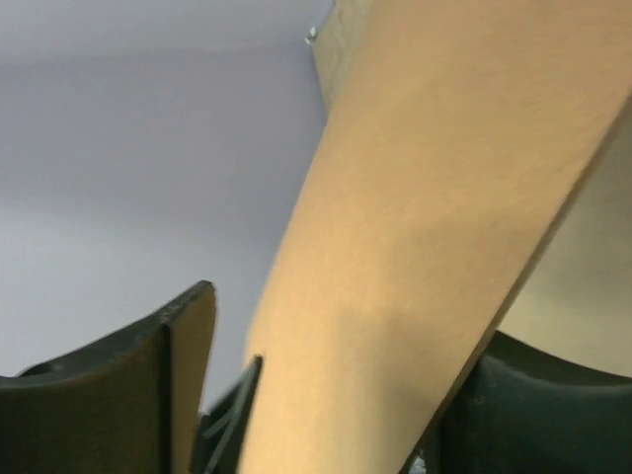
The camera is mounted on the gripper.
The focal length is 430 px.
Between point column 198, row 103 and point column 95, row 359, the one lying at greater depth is point column 198, row 103.
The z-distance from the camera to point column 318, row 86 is 89.4 centimeters.
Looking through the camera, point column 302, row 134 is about 88.0 centimeters away.
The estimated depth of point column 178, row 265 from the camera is 79.8 centimeters.
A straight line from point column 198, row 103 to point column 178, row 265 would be 31.3 centimeters long.
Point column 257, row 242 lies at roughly 84.1 centimeters from the camera.
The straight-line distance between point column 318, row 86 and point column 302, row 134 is 11.0 centimeters.
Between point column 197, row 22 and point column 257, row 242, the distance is 40.6 centimeters.
